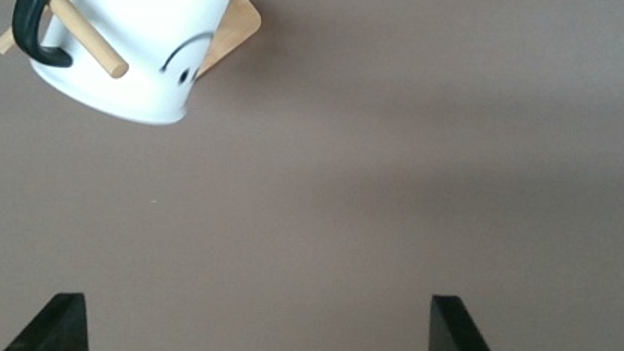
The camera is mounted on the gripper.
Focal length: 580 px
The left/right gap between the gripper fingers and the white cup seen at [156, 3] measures 7 cm to the left.
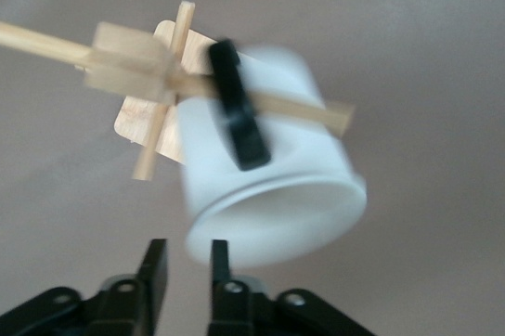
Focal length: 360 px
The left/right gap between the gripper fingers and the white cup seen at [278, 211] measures 5 cm to the right.
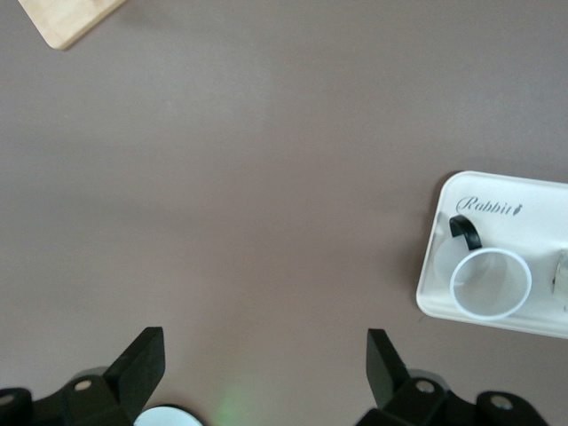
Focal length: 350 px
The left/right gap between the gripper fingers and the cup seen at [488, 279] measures 30 cm to the right.
